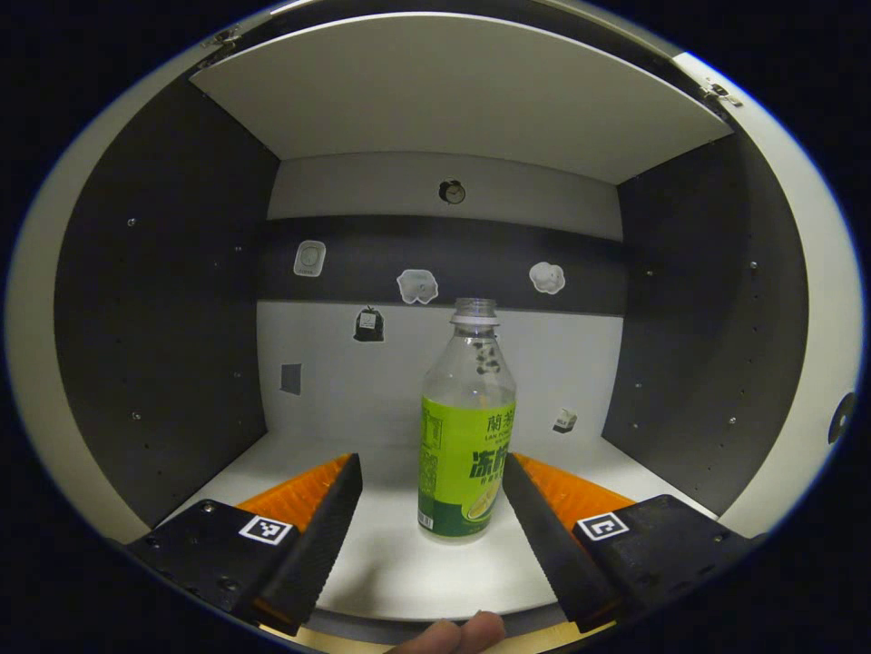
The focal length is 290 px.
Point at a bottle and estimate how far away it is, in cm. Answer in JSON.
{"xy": [470, 387], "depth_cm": 15.2}
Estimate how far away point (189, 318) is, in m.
0.183
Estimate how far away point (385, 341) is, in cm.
31.6
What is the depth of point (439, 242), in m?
0.307
